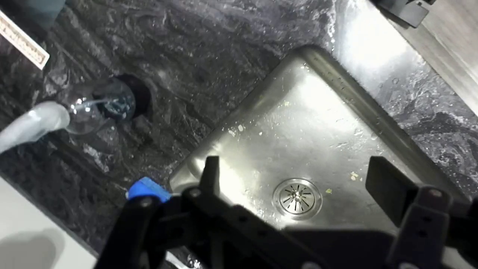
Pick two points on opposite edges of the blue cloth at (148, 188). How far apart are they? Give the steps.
Physical span ~ 6.9 cm
Edge pixels: (130, 187), (166, 190)
Span in pixels = sqrt((166 - 130)**2 + (190 - 187)**2) = 36 px
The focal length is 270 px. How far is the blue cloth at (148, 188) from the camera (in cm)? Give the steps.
Depth = focal length * physical span / span in pixels = 270 * 6.9 / 36 = 51.8 cm
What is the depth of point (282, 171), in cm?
45.9
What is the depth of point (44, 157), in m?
0.54
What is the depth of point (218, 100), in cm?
46.7
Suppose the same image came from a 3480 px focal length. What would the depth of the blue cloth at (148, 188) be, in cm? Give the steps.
Depth = focal length * physical span / span in pixels = 3480 * 6.9 / 36 = 667.0 cm
